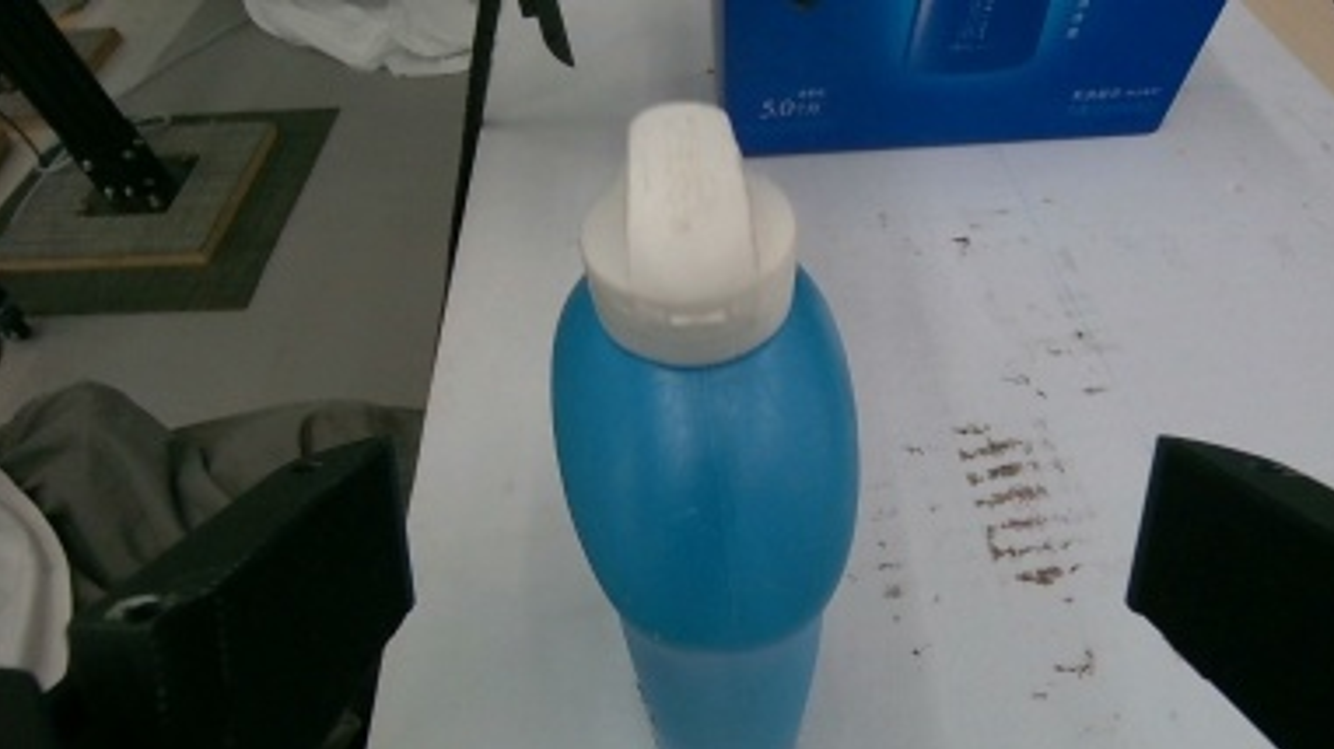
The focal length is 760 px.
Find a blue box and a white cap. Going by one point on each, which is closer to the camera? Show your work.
Blue box: pixel (852, 75), depth ≈ 38.8 cm
White cap: pixel (688, 232), depth ≈ 10.4 cm
Comparison: 10.4 < 38.8
Answer: white cap
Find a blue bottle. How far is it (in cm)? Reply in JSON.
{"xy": [702, 400], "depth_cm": 11.4}
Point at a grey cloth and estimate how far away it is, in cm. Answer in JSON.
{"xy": [124, 481], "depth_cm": 39.4}
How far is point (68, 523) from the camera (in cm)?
39.6
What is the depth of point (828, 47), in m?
0.376
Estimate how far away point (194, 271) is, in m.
1.354
